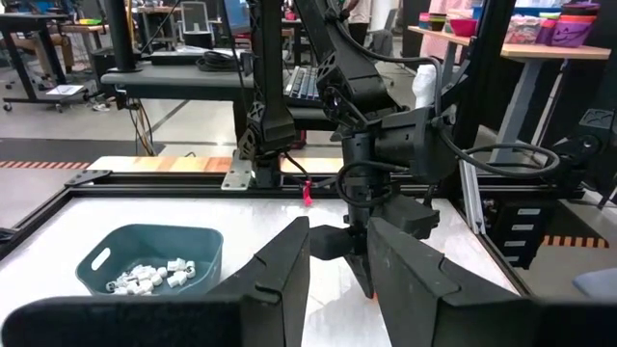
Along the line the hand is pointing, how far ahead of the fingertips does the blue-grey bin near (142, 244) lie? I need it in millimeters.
268
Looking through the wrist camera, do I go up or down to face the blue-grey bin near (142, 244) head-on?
down
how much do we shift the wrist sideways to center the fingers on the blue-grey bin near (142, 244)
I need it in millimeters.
241 to the left
